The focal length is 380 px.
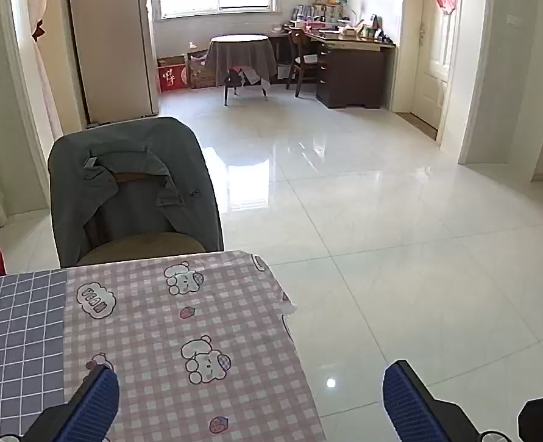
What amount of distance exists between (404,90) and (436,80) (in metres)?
0.43

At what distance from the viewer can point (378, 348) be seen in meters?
1.35

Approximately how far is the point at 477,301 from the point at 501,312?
0.447ft

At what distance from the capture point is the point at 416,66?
3.55 m

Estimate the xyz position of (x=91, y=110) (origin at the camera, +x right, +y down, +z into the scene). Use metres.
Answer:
(-1.775, -1.156, 3.361)

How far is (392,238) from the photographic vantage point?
1941 mm

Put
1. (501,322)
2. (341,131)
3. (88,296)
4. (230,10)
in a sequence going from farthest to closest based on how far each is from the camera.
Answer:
1. (230,10)
2. (341,131)
3. (501,322)
4. (88,296)

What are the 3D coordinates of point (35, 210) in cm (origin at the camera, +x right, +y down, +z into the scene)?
(-154.7, -10.7, 213.9)

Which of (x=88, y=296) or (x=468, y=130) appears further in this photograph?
(x=468, y=130)

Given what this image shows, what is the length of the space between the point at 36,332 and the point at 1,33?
195.3 centimetres

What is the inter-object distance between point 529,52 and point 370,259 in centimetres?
244.4

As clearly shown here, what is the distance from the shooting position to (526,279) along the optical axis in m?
1.67

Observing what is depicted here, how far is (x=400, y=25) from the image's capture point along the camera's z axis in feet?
10.86

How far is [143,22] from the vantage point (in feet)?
10.02

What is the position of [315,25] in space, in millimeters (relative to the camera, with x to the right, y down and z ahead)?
(558, -2382, 4118)

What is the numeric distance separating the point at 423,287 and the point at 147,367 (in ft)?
4.77

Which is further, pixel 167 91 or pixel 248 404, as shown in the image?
pixel 167 91

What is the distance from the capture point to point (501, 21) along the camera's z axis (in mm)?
2190

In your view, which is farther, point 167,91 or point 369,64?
point 167,91

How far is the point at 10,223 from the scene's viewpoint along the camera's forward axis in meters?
2.03

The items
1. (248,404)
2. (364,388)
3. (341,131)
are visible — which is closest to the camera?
(248,404)

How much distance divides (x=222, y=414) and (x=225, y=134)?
287.5 cm

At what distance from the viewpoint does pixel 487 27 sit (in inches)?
86.91
